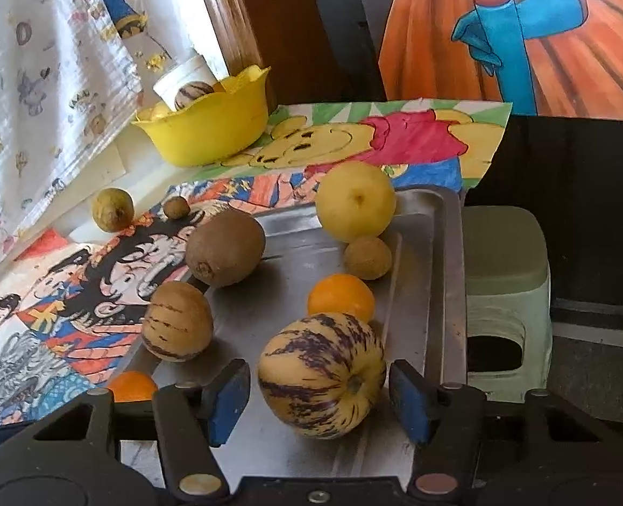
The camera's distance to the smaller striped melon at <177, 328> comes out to 20.8 centimeters.
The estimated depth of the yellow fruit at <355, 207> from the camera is 24.2 centimeters.
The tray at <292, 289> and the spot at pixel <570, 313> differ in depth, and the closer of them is the tray at <292, 289>.
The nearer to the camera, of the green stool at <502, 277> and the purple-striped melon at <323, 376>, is the purple-striped melon.
